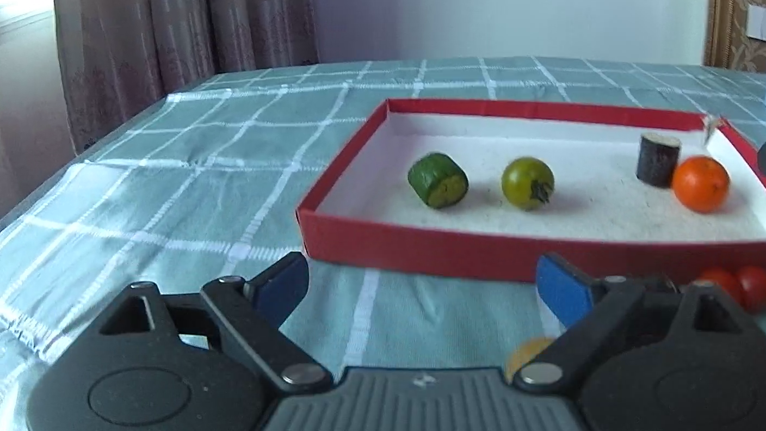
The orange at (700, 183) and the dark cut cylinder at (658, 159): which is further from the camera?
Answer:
dark cut cylinder
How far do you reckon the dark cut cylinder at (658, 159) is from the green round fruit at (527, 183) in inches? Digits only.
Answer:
4.5
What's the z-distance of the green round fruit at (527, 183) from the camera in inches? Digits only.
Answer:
9.6
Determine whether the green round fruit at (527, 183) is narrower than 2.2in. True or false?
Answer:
True.
